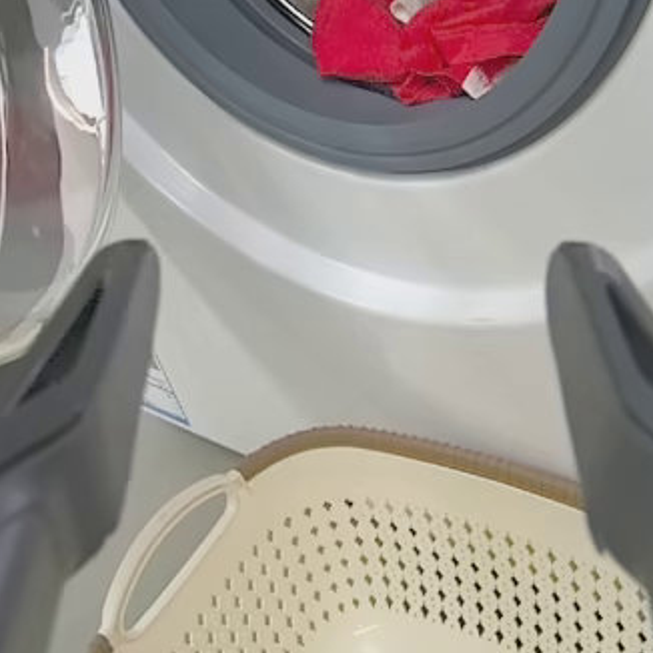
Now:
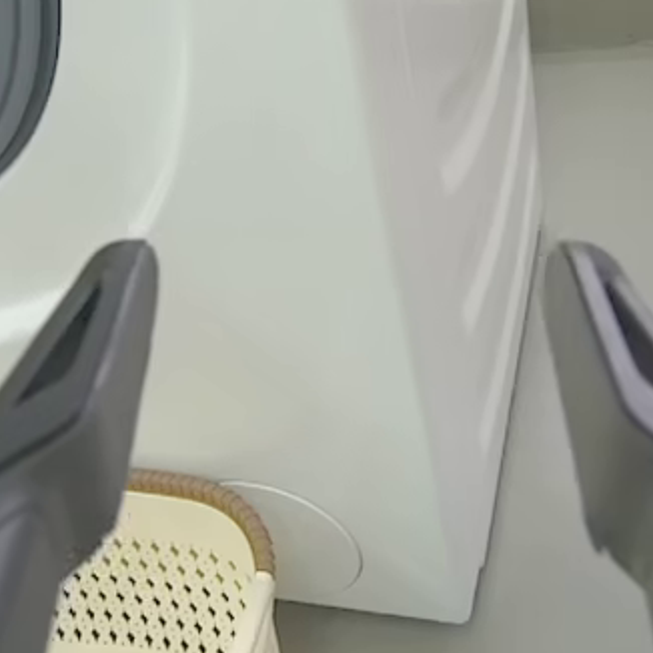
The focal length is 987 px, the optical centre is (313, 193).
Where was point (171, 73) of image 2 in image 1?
out of view
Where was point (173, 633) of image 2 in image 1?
out of view
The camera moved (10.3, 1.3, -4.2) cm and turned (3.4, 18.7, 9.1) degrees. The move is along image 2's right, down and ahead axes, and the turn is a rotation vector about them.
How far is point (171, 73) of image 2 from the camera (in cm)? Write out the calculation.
Match in image 1: out of view, so can't triangulate
Depth ≈ 41.8 cm
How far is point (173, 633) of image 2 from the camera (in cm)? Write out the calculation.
Match in image 1: out of view, so can't triangulate
Depth ≈ 60.5 cm
